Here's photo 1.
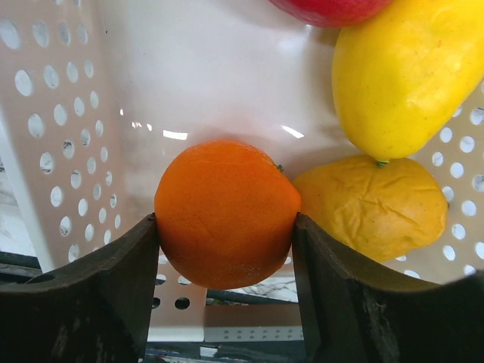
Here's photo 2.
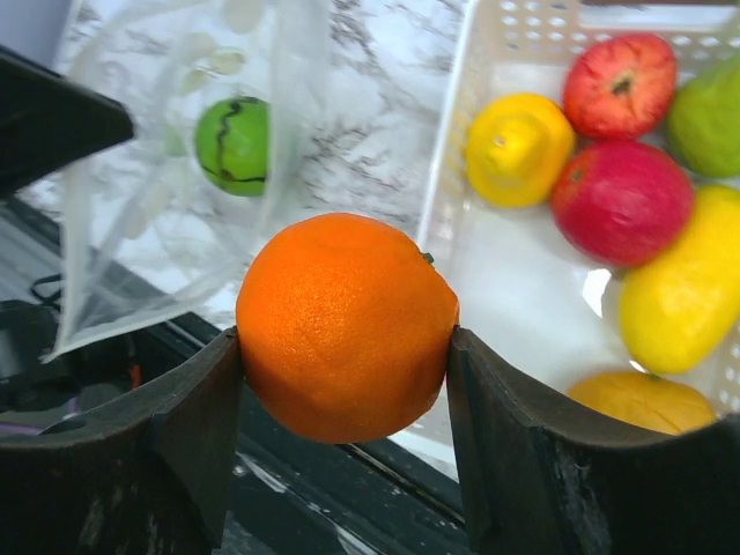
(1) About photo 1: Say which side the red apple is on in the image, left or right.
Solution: right
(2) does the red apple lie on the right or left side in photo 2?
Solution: right
